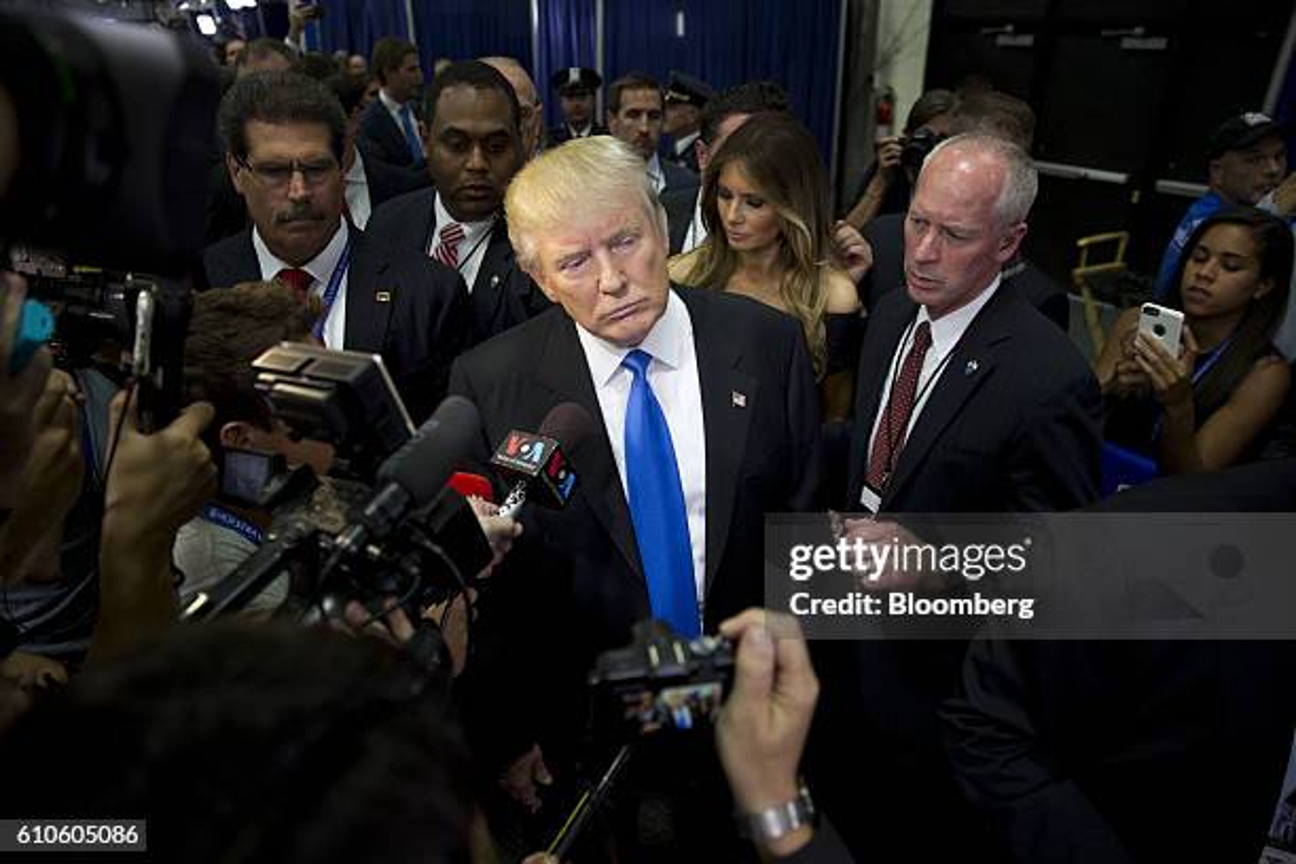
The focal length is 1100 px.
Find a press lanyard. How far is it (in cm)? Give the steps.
Position in the image: (333, 289)
Edge pixels: (316, 337), (350, 231)
Size in the image = sqrt((350 - 316)^2 + (337 - 231)^2) = 111 px
Physical size: about 17.3 cm
Depth = focal length * physical size / size in the image = 1100 * 17.3 / 111 = 171.4 cm
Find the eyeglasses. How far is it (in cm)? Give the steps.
Position in the image: (291, 168)
Edge pixels: (240, 164), (335, 170)
Size in the image = sqrt((335 - 240)^2 + (170 - 164)^2) = 95 px
Physical size: about 14.3 cm
Depth = focal length * physical size / size in the image = 1100 * 14.3 / 95 = 165.6 cm
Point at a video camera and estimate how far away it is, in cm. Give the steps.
Position in the image: (659, 682)
Edge pixels: (594, 704), (731, 661)
Size in the image = sqrt((731 - 594)^2 + (704 - 661)^2) = 144 px
Physical size: about 10.3 cm
Depth = focal length * physical size / size in the image = 1100 * 10.3 / 144 = 78.7 cm
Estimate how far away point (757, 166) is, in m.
1.826
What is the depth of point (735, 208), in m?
1.858
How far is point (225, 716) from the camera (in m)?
0.614
